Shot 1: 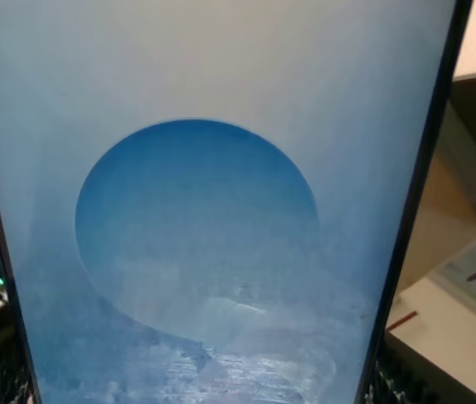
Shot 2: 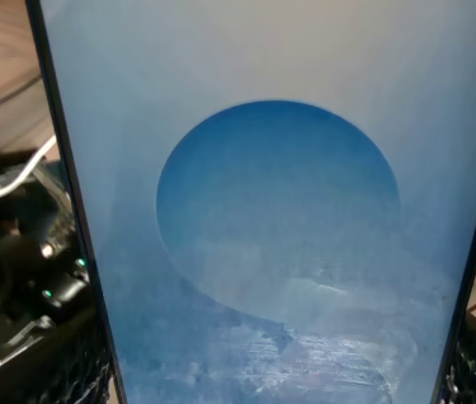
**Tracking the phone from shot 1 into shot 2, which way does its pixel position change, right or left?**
right

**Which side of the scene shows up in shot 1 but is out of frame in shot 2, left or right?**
right

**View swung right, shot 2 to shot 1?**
yes

